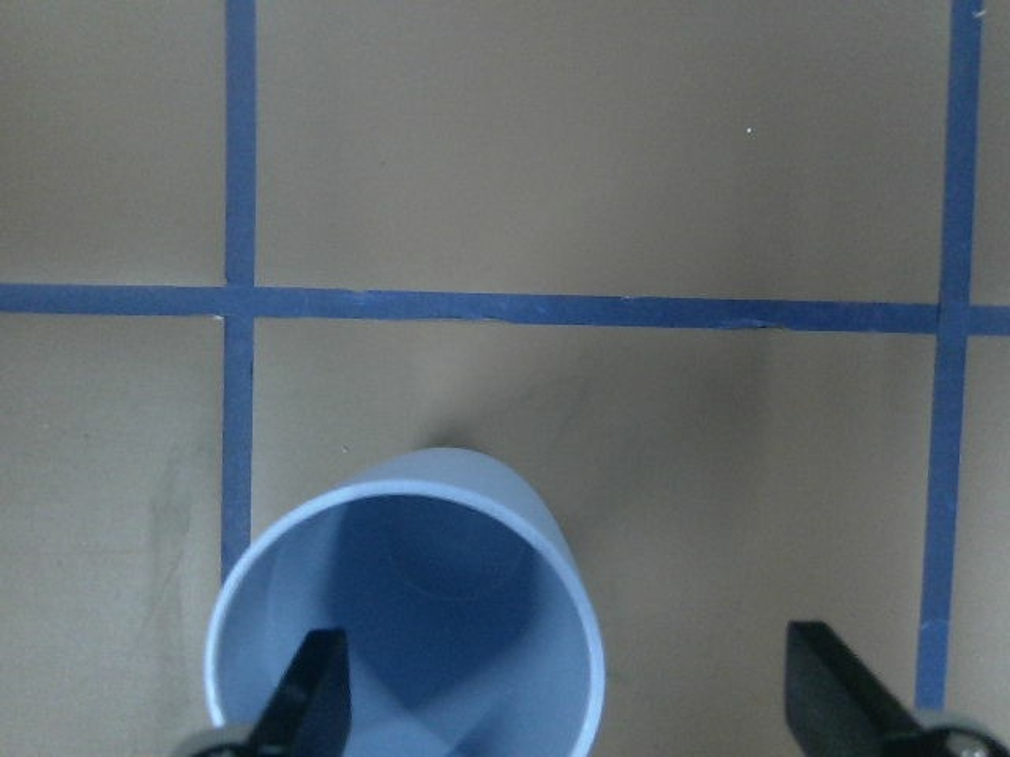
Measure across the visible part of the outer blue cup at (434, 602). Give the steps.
Actual size: about 7.3 cm
Opposite edges: (216, 602), (589, 602)
Apparent size = 589 - 216 = 373 px
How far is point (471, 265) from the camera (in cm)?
24.0
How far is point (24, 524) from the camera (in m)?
0.249
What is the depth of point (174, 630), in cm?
25.0
